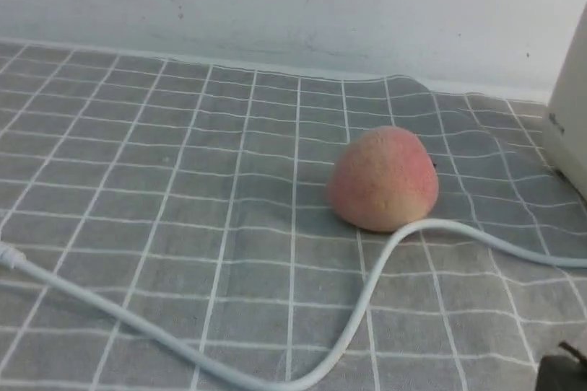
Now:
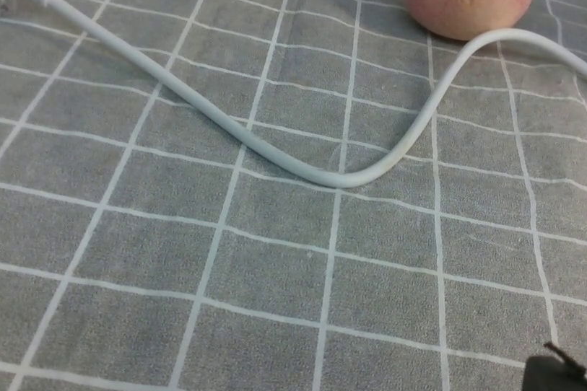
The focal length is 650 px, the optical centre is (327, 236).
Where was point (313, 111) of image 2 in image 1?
[259, 322]
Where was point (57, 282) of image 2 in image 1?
out of view
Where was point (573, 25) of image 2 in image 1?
[484, 198]
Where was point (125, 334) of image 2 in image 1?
out of view
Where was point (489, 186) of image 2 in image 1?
[424, 369]
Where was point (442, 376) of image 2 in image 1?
out of view
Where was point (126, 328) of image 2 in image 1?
out of view
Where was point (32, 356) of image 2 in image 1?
out of view
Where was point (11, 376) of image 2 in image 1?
out of view
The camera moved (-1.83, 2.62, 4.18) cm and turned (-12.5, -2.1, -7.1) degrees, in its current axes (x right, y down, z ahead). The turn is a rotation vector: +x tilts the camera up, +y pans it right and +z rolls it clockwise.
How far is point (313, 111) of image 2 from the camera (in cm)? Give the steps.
In image 1: (259, 322)
Lens distortion: small
With the camera's turn undone = (259, 322) rotated by (12.5, 2.1, 7.1) degrees = (282, 172)
Parallax in y = 172 - 111 = 61 px
Pixels from centre = 172 - 236 = -64 px
Depth = (focal length × move down - pixels from centre × move ahead) / parallax = (650 × 2.62 - (-64) × 4.18) / 61 = (1703 - (-267.52)) / 61 = 1970.52 / 61 = 32.3 cm
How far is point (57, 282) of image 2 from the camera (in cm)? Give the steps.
In image 1: out of view, so can't triangulate
Depth ≈ 21.3 cm
